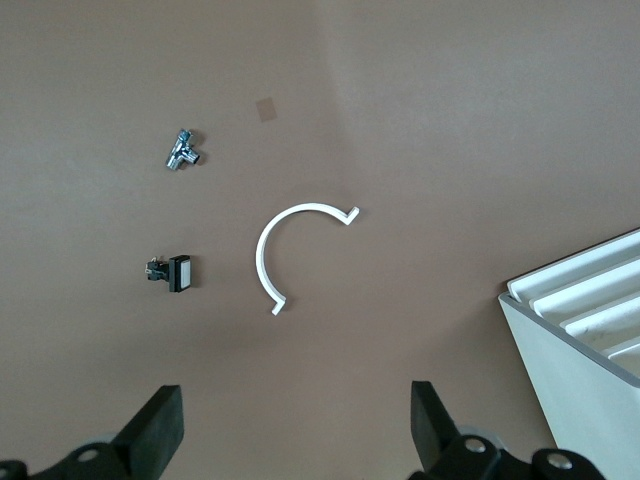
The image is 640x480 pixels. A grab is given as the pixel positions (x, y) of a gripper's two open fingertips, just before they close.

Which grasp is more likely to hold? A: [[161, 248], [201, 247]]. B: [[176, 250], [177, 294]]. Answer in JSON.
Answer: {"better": "B", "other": "slips"}

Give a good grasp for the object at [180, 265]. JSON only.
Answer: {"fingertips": [[180, 243], [185, 300]]}

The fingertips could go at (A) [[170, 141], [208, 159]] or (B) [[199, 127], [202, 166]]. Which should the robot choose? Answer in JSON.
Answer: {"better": "A", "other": "slips"}

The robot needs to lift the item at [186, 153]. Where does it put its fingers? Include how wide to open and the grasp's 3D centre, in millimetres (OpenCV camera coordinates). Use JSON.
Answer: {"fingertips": [[169, 144], [205, 164]], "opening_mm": 57, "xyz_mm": [-194, -129, 553]}

